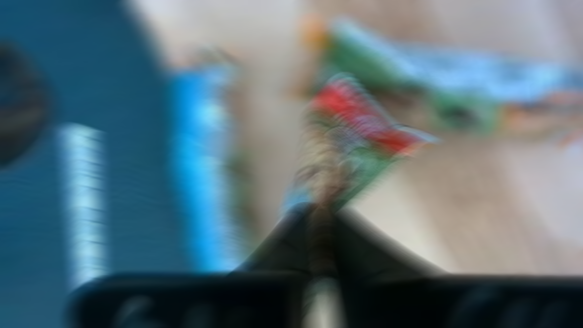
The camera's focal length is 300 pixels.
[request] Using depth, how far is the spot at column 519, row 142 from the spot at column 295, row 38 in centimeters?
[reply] 11.8 centimetres
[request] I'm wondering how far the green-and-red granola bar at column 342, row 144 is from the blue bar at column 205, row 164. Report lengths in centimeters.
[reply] 6.1 centimetres
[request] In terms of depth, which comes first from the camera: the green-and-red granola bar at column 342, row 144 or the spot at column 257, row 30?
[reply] the green-and-red granola bar at column 342, row 144
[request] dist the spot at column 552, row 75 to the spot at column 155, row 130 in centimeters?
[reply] 18.1 centimetres
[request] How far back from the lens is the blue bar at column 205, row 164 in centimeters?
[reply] 13.1 centimetres
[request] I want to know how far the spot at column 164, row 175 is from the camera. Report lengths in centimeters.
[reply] 15.6 centimetres
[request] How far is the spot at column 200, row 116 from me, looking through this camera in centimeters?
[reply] 12.8 centimetres
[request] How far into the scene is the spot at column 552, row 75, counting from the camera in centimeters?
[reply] 11.9 centimetres
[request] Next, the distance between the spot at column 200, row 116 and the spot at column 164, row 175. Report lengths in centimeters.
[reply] 4.8 centimetres
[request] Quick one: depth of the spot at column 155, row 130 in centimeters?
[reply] 15.2 centimetres
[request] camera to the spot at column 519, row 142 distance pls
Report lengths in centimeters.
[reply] 14.0 centimetres
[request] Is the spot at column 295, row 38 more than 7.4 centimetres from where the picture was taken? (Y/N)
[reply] Y
